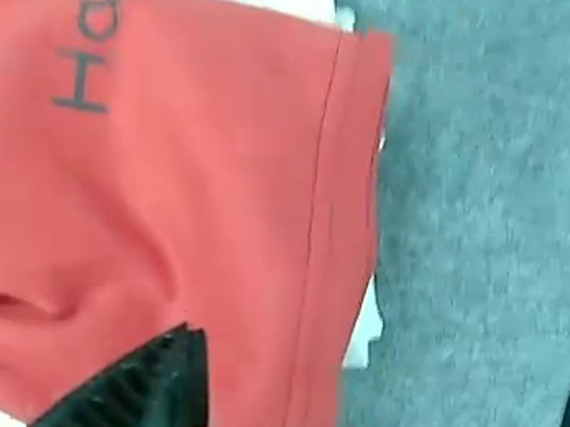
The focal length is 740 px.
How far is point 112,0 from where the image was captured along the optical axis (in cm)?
22.5

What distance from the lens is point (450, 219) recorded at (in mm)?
289

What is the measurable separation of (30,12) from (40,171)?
4.7 centimetres

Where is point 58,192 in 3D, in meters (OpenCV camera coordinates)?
(-0.067, -0.006, 0.219)

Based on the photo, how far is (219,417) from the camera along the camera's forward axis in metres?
0.226

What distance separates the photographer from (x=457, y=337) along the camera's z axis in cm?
28.9

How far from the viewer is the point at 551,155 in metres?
0.300

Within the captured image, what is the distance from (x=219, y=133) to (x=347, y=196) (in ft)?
0.147

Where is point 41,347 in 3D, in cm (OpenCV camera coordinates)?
(-7.3, 4.0, 21.8)

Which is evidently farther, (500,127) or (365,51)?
(500,127)

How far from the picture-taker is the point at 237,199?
8.82 inches

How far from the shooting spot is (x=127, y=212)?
0.736ft

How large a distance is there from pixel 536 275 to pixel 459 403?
0.059 m

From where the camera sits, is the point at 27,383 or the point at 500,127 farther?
the point at 500,127

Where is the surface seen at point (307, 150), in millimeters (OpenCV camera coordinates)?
(7, -20, 232)

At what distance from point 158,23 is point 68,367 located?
10.7 cm

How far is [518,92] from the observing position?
297 millimetres

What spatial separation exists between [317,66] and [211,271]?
0.072 metres

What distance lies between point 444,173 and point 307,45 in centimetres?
8.4

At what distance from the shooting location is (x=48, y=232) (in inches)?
8.58
